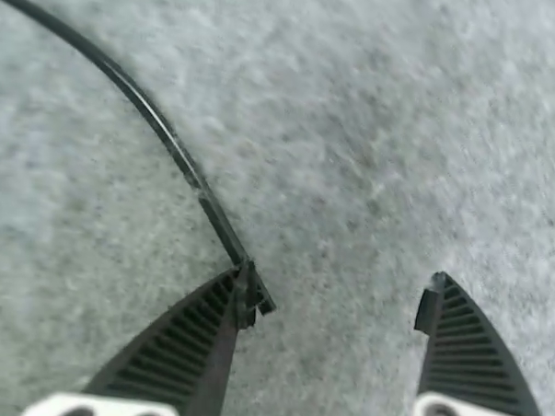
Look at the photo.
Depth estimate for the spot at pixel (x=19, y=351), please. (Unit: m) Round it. 0.11 m
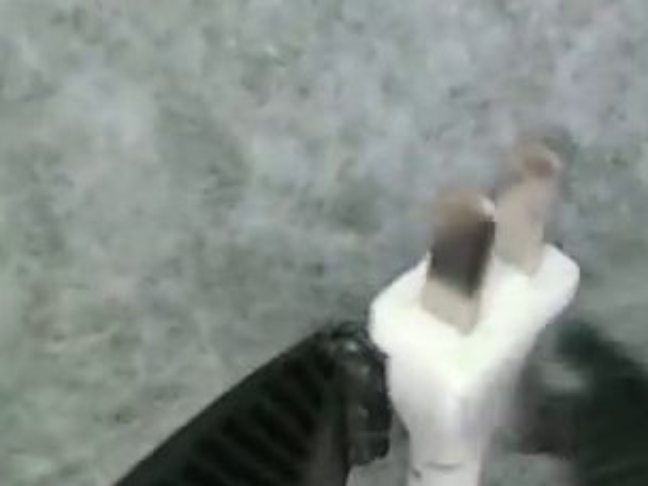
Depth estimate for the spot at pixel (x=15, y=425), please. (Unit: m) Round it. 0.12 m
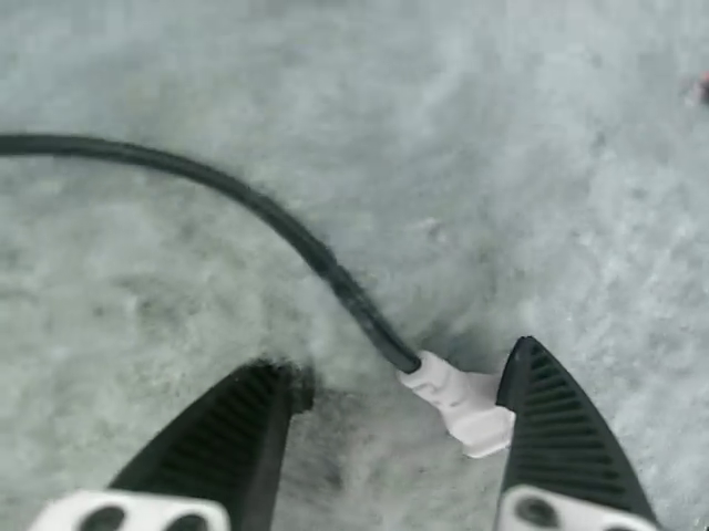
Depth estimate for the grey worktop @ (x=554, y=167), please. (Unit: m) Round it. 0.11 m
